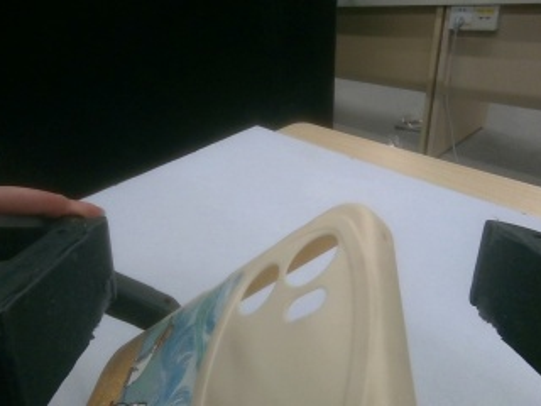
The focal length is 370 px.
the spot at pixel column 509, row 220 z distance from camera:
13.6 in.
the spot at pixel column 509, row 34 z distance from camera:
52.9 in.
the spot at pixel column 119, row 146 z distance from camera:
39.8 in.
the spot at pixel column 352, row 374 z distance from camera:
2.6 in.
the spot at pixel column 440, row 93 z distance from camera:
64.0 in.
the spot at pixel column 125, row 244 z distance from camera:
14.4 in.
